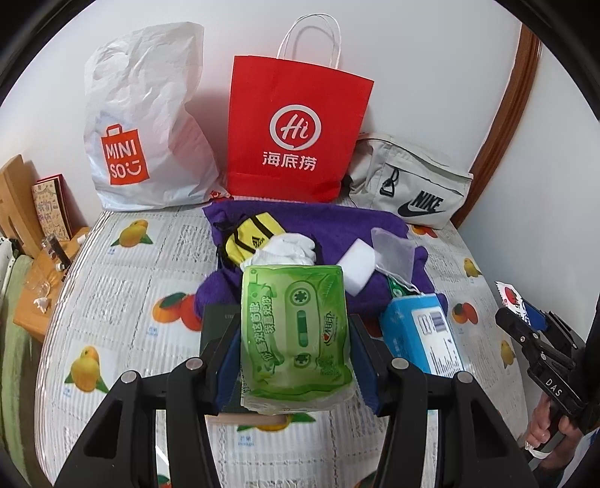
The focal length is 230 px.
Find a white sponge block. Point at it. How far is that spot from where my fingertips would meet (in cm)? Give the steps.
Where the fingertips would meet: pixel (295, 321), depth ≈ 13.1 cm
White sponge block: pixel (356, 267), depth ≈ 32.9 cm
Ahead = object depth - fingertip depth = 32.9 - 13.1 = 19.8 cm
Right of the fingertips ≈ 8.9 cm
Down from the fingertips ≈ -2.6 cm
Straight-line distance = √(ahead² + right² + down²) = √(19.8² + 8.9² + (-2.6)²) = 21.9 cm
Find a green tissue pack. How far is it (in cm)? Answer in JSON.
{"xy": [296, 330], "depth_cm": 10.5}
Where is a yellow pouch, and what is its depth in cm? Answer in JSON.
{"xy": [249, 240], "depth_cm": 33.3}
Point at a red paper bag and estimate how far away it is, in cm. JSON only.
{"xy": [296, 131], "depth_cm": 34.6}
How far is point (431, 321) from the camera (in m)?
0.264
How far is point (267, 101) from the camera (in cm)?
30.1
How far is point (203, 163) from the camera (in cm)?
35.6
